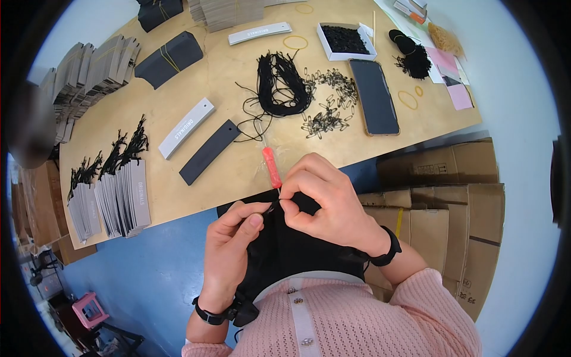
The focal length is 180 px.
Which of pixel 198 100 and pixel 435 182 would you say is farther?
pixel 435 182

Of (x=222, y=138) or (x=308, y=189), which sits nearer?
(x=308, y=189)

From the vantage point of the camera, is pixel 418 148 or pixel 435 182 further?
pixel 418 148

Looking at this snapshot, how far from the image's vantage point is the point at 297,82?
0.287 m

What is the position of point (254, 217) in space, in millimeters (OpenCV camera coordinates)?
(-40, 43, 221)

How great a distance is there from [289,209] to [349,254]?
0.145m

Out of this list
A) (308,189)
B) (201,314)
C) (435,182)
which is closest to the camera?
(308,189)

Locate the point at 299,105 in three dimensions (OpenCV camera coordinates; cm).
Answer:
(2.1, -13.0, 28.7)

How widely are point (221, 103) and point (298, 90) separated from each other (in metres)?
0.138

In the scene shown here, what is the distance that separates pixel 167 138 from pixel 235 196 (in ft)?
0.548

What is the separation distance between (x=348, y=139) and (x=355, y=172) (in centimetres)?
84.5

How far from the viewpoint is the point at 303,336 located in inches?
6.50

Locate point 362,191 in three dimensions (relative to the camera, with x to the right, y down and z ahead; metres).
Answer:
(0.460, 0.052, 1.041)

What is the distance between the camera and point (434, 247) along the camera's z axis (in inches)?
20.94

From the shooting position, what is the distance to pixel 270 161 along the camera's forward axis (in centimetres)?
28.5

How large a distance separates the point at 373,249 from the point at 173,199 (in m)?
0.336

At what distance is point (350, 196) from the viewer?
18.5 centimetres

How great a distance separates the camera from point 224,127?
28.1 centimetres

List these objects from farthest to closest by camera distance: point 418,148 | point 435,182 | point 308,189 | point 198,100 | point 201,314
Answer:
point 418,148, point 435,182, point 198,100, point 201,314, point 308,189

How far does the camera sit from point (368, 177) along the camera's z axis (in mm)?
1053

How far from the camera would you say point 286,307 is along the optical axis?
0.774ft

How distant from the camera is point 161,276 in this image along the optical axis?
1020 mm

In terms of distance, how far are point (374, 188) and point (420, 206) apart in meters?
0.424
